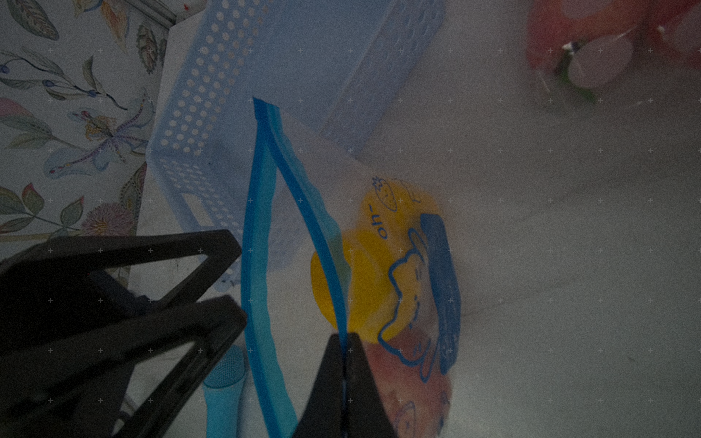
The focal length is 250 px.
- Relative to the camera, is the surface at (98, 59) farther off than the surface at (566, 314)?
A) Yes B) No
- A) Yes
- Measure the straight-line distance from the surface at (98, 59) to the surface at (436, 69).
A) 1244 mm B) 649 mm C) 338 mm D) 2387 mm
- B) 649 mm
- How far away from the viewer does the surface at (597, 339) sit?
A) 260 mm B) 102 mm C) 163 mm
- C) 163 mm
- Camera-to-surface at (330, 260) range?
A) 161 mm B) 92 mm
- B) 92 mm
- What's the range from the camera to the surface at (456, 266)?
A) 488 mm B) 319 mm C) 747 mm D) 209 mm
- D) 209 mm
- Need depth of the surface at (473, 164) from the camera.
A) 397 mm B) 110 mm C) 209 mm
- C) 209 mm
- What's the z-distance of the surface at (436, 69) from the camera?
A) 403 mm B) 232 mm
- B) 232 mm
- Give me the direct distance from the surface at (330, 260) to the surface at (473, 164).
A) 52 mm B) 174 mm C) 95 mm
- B) 174 mm
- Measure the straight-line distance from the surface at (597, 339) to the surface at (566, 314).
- 20 mm
